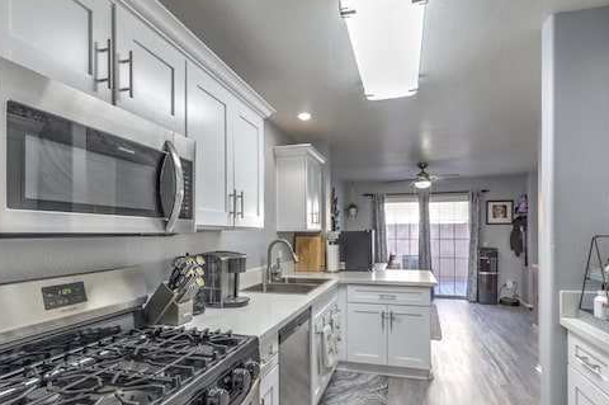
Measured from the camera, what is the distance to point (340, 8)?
5.17ft

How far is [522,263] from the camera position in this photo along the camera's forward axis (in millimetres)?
6622

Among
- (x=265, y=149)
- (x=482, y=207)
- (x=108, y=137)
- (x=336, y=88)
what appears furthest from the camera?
(x=482, y=207)

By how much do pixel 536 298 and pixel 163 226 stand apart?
5.73m

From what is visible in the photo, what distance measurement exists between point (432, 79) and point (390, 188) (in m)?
5.28

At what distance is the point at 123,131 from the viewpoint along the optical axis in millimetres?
1159

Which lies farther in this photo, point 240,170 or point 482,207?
point 482,207

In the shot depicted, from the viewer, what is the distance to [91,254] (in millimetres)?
1426

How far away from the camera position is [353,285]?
323 cm

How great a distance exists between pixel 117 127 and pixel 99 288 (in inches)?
25.9

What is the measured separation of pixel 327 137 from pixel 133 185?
3.04 meters

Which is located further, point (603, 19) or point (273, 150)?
point (273, 150)

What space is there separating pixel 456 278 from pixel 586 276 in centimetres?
585

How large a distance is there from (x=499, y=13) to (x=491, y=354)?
3447 mm

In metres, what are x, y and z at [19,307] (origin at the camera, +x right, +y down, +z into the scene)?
(-0.88, 0.33, 1.07)

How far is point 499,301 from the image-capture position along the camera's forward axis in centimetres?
649

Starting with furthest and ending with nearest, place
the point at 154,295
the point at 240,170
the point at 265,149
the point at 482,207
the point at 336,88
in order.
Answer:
1. the point at 482,207
2. the point at 265,149
3. the point at 336,88
4. the point at 240,170
5. the point at 154,295

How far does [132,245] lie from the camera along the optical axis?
1647mm

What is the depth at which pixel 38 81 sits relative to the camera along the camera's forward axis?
2.92 feet

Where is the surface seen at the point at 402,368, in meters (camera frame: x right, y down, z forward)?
(0.90, 1.53, 3.14)

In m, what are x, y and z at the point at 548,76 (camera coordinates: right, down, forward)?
(1.25, -0.64, 1.81)

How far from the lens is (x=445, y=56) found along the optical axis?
2.14 metres

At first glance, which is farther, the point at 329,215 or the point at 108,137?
the point at 329,215
